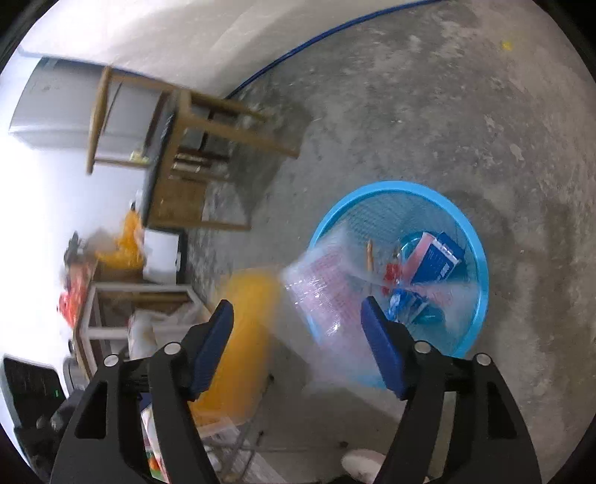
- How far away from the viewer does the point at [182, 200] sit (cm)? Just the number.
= 122.0
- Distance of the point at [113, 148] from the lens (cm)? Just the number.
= 126.5
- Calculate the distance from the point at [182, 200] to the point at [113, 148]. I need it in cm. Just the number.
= 92.3
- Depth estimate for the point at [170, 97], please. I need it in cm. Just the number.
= 50.4
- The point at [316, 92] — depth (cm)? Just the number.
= 63.1
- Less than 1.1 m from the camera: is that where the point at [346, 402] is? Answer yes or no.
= Yes.
